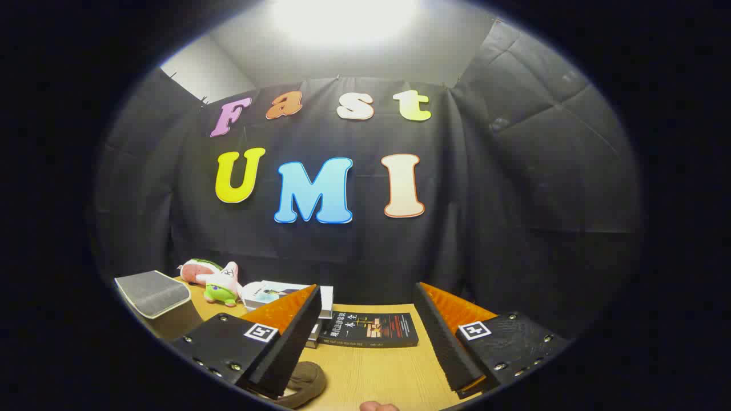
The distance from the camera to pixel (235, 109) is 82 cm.
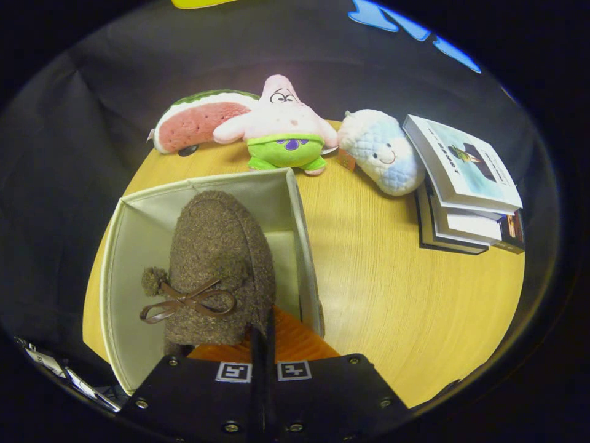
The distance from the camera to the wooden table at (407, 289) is 27 cm.
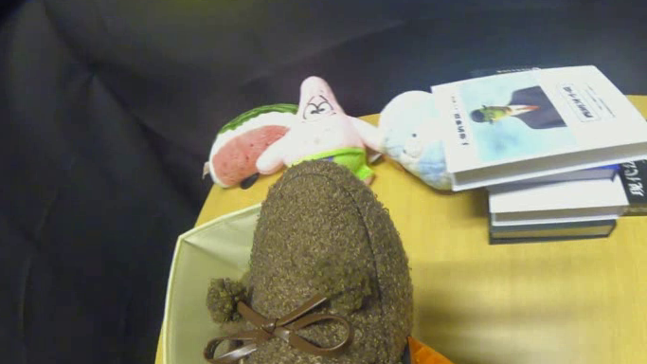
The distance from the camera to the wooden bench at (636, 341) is 16 cm.
